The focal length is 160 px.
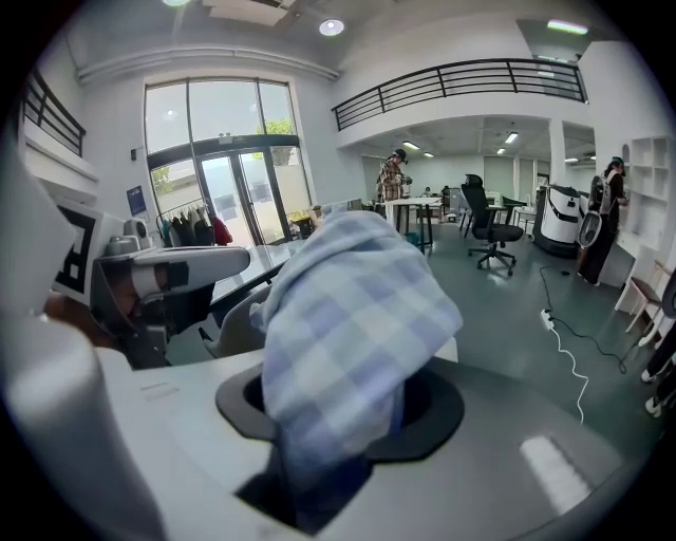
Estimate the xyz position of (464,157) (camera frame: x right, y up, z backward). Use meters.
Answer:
(4.536, 4.183, -4.330)

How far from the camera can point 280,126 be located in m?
2.951

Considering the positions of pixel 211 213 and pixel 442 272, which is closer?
pixel 442 272

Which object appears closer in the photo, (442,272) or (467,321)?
(467,321)

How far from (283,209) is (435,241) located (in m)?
3.314

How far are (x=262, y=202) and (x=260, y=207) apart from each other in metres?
0.132

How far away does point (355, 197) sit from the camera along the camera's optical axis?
4.876 m

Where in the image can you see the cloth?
(349, 329)

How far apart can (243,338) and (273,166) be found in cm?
393.3

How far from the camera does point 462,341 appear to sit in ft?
2.801

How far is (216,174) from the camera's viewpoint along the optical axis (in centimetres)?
241.0

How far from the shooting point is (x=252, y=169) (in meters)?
2.877

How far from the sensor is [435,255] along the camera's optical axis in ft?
6.509

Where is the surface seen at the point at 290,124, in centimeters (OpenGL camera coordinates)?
(-126.7, 369.0, -309.7)

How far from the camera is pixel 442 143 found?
3858 millimetres

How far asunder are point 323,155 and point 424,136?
3.010 m

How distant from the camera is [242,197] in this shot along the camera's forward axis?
2872 mm

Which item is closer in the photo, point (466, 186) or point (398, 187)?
point (466, 186)
